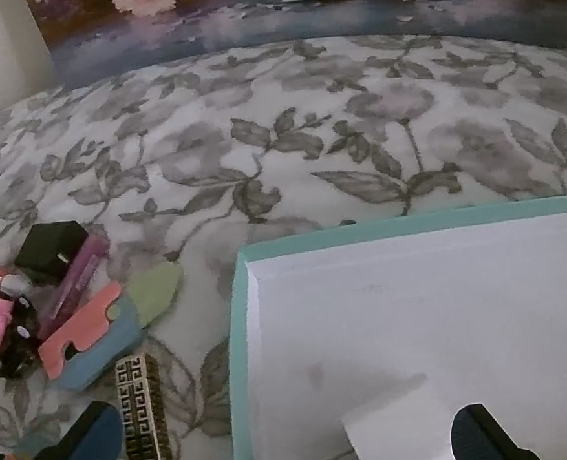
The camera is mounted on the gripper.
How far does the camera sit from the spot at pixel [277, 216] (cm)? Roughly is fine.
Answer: The depth is 25cm.
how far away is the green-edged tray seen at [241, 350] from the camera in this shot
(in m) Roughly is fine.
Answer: Approximately 0.18m.
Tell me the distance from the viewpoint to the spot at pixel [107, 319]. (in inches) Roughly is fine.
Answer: It's roughly 8in from the lens.
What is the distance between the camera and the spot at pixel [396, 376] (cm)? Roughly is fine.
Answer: Looks like 17cm.
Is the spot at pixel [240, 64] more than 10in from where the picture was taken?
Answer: Yep.
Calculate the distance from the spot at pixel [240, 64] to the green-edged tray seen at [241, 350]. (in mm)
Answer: About 291mm.
